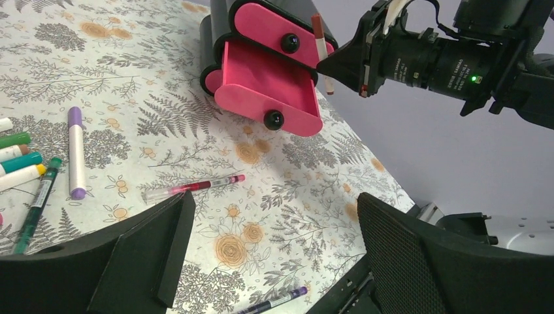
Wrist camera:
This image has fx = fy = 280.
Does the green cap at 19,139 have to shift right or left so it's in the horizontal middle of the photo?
right
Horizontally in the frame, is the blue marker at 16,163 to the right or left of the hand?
left
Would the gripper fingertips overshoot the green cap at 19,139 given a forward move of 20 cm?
yep
